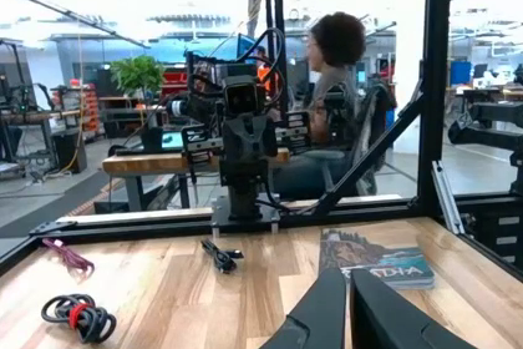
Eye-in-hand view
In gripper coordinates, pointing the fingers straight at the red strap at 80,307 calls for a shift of 27.8cm to the left and 19.1cm down.
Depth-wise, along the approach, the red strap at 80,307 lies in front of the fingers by 29.0cm.
